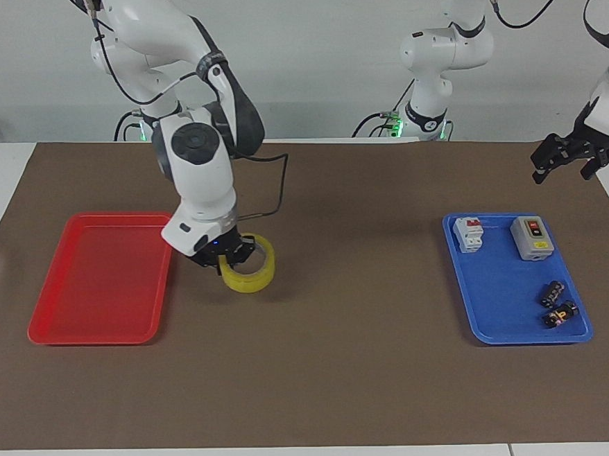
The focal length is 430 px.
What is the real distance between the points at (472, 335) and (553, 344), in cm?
17.1
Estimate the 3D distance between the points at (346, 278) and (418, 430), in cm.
34.1
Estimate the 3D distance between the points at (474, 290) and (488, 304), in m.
0.043
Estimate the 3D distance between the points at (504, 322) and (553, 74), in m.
1.418
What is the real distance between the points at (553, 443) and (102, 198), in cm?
113.9
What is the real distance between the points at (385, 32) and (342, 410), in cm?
140.2
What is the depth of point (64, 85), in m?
1.770
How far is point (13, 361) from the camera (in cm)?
86.1
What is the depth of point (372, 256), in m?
1.024
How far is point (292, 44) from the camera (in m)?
1.672
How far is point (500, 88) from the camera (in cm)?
188.4
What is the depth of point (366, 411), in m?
0.821
